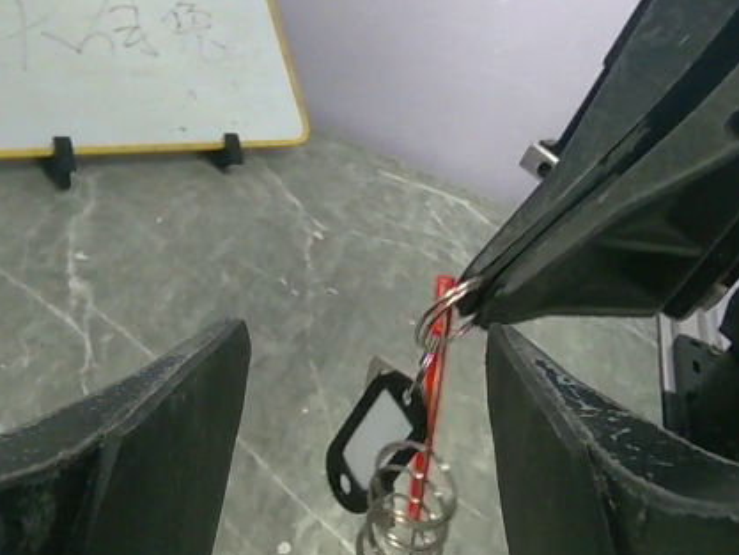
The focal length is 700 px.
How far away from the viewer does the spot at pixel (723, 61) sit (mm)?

174

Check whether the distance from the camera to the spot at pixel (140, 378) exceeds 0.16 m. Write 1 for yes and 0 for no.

0

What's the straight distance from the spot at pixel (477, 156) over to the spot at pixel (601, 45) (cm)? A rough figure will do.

18

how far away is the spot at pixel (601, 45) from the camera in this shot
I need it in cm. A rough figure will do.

70

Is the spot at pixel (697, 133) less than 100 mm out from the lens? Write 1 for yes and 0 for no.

0

